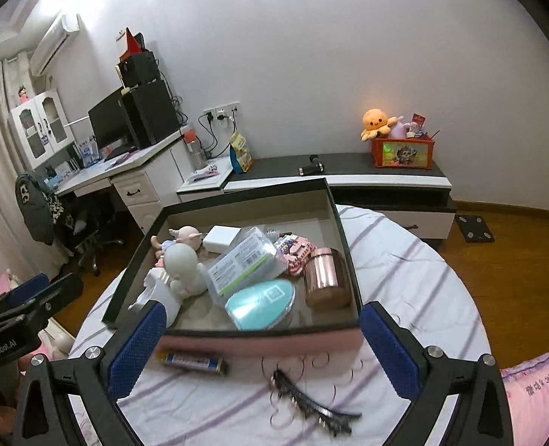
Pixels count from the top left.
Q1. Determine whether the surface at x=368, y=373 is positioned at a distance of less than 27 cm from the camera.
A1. yes

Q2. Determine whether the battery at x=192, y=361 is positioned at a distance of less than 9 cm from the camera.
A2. no

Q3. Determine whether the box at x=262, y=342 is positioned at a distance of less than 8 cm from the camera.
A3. no

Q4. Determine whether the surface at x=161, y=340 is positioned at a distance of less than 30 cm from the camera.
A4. yes

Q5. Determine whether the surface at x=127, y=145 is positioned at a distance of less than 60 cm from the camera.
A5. no

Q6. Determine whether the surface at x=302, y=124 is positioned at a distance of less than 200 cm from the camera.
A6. yes

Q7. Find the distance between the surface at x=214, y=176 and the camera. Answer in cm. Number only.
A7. 127

